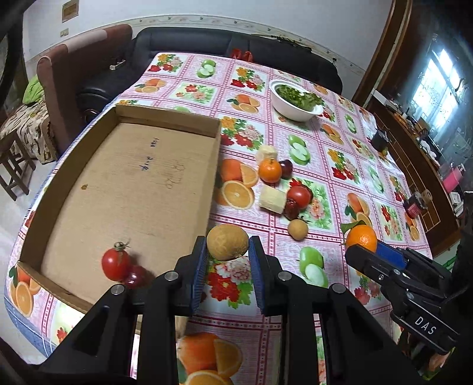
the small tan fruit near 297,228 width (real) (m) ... 0.026
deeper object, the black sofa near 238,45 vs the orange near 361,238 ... black sofa
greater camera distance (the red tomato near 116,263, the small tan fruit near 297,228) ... small tan fruit
